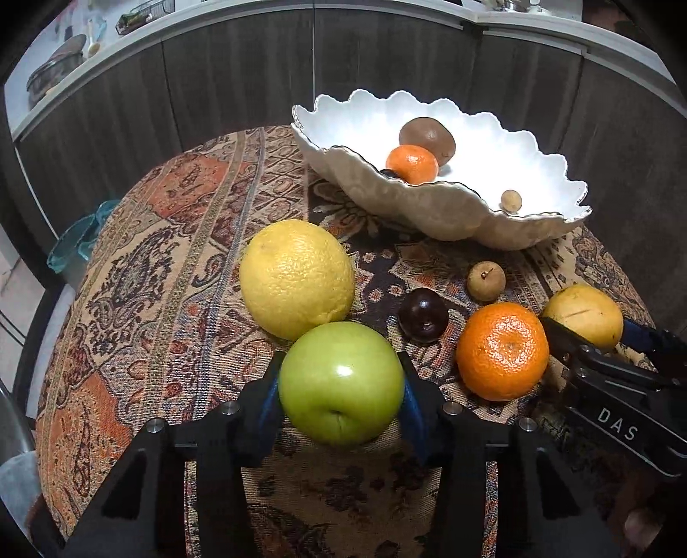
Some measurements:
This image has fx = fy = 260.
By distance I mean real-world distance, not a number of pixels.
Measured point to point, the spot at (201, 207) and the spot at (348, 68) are 59.1 cm apart.
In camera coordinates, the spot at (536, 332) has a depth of 9.5 cm.
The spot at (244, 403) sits 8.1 cm from the camera.
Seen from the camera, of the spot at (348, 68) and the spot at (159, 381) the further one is the spot at (348, 68).
